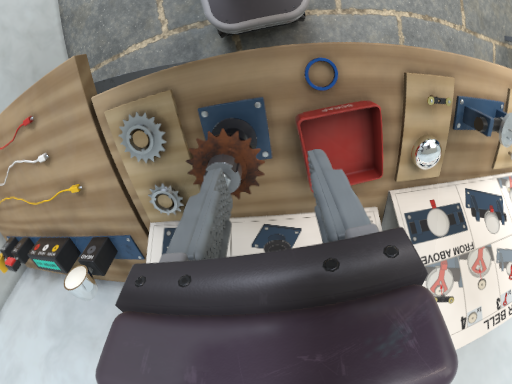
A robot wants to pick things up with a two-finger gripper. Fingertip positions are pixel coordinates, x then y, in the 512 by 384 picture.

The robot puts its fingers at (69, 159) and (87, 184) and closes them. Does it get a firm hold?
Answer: No

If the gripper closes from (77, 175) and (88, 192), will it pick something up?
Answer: No

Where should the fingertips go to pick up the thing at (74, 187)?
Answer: [[65, 180], [73, 196]]

